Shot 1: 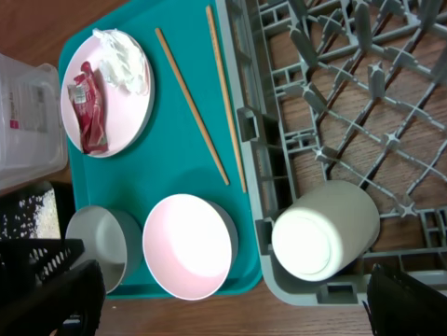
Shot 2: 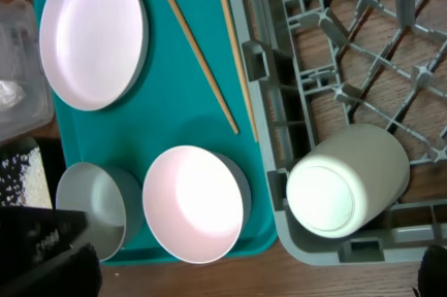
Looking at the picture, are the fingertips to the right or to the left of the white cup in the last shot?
left
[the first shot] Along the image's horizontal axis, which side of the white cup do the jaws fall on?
left
